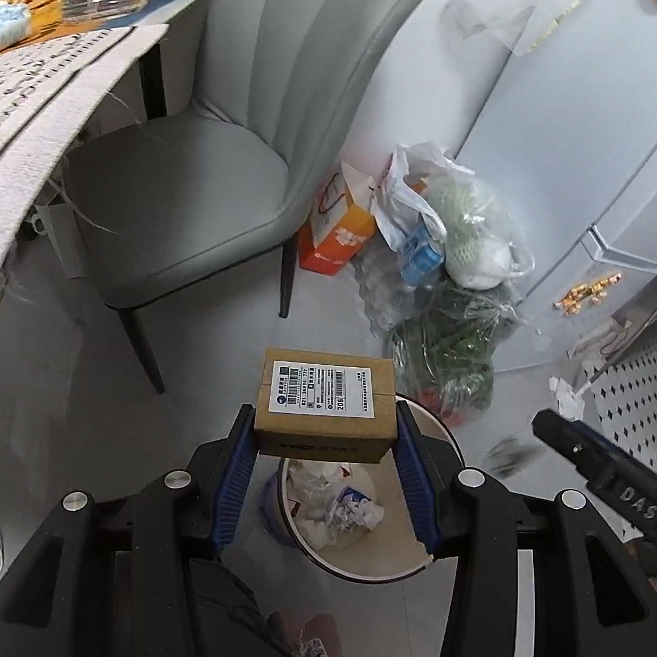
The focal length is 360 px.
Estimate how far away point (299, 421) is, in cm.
10.7
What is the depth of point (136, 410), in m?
0.753
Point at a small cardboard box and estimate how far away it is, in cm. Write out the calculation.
Position in the image: (323, 407)
Endpoints: (257, 400), (395, 413)
Apparent size = √((395 − 257)² + (413 − 400)²) = 139 px
Physical size ≈ 4.5 cm
Distance from the camera = focal length × physical size / apparent size = 360 × 4.5 / 139 = 11.7 cm
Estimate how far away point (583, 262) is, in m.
0.574
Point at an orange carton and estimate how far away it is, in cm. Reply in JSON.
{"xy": [340, 226], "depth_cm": 91.1}
